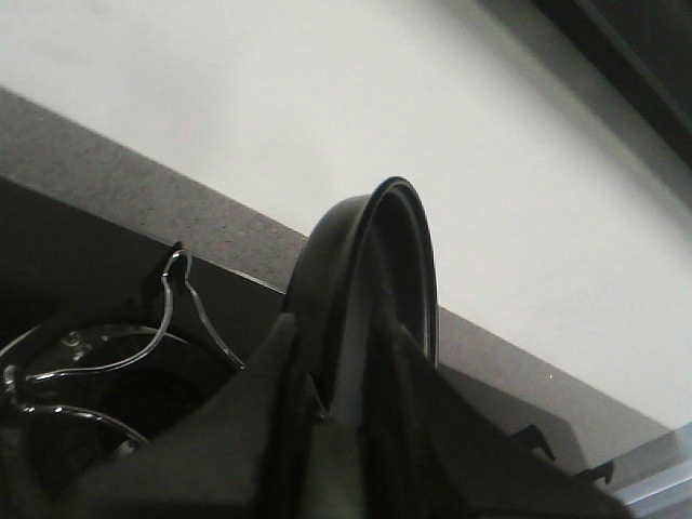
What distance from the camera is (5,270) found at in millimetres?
330

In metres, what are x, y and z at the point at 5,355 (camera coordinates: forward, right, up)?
(0.284, -0.181, -0.064)

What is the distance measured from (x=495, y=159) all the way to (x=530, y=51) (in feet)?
0.37

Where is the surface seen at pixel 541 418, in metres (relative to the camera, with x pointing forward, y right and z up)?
(0.700, 0.255, -0.240)

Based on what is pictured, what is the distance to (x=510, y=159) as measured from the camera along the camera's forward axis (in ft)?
1.77

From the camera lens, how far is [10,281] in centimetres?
32.7

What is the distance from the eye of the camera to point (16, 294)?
1.066 ft

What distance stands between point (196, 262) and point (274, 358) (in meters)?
0.37

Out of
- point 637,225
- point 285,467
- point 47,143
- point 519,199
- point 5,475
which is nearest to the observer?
point 285,467

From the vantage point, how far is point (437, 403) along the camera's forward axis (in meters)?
0.08

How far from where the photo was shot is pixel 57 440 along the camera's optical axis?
0.831 feet

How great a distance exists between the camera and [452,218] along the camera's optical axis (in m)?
0.59

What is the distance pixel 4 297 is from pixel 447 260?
0.45m

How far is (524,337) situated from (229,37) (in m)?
0.57

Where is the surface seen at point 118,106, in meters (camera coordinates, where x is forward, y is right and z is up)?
(0.455, -0.195, 0.110)

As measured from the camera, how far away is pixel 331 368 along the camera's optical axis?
0.13 m

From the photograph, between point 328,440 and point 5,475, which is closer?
point 328,440

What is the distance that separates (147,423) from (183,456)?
26.2cm

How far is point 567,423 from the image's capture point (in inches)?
29.40

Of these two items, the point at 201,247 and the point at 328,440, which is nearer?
the point at 328,440

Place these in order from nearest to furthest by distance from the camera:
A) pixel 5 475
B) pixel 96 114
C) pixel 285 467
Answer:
1. pixel 285 467
2. pixel 5 475
3. pixel 96 114

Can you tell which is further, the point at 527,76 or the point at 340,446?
the point at 527,76

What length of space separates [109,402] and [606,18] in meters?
0.40
